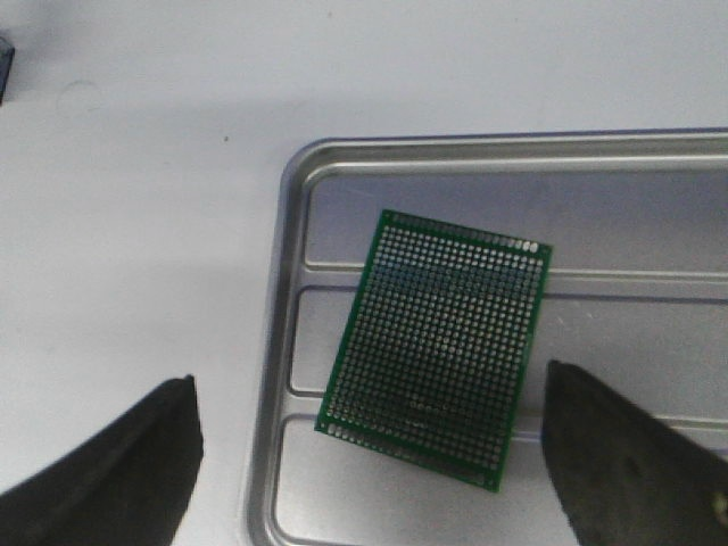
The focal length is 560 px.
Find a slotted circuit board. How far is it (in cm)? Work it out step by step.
Position in the image: (423, 389)
Endpoints: (406, 459), (477, 230)
Apparent size = √((477 − 406)² + (459 − 230)²) = 240 px
True size ≈ 8.1 cm
Depth = focal length × true size ÷ apparent size = 560 × 8.1 ÷ 240 = 18.9 cm
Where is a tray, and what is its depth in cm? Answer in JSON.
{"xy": [628, 205], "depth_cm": 19.4}
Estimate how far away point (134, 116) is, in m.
0.25
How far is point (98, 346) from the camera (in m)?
0.21
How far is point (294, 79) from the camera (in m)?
0.24
